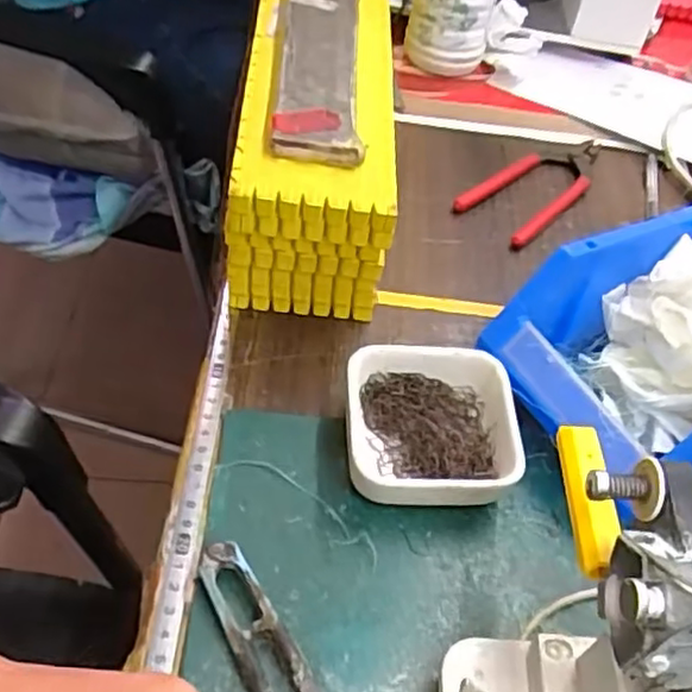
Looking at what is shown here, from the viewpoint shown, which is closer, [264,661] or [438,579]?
[264,661]

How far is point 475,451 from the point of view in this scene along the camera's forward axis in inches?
14.25

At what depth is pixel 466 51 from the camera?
1.985 feet

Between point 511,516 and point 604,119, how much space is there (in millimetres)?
387

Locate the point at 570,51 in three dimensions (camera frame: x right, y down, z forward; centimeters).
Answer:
(19.6, -25.4, 65.1)

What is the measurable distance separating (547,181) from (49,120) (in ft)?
1.641

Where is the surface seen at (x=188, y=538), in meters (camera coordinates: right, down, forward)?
(-0.069, 0.086, 0.329)

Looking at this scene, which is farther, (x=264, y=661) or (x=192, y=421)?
(x=192, y=421)

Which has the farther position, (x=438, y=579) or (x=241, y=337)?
(x=241, y=337)

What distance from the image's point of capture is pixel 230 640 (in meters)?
0.296

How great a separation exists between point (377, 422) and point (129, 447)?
837 mm

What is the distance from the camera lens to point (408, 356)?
378 millimetres

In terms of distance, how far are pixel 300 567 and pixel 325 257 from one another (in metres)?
0.159

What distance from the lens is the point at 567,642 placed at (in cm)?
28.1

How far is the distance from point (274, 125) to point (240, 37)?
0.471 meters

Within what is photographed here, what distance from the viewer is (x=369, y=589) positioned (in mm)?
322

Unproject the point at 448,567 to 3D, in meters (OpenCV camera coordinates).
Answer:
(0.048, 0.102, 0.332)

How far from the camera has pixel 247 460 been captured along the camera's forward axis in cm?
35.7

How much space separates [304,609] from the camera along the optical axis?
31.3cm

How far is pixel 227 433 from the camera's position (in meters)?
0.366

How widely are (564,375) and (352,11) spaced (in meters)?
0.256

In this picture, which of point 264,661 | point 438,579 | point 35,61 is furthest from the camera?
point 35,61

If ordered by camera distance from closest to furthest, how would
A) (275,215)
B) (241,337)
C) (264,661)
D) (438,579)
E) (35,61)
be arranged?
(264,661) < (438,579) < (275,215) < (241,337) < (35,61)
